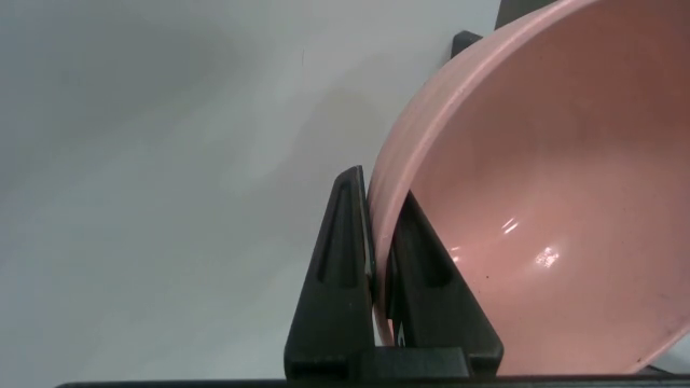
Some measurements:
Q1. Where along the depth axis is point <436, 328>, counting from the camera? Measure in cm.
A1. 6.8cm

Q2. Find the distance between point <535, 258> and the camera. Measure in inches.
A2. 6.0in

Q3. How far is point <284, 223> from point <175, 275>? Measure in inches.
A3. 2.2in

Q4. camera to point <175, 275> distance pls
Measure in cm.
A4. 14.9cm

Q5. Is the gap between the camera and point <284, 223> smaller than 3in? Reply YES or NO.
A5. NO

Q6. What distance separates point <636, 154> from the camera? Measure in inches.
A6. 5.3in

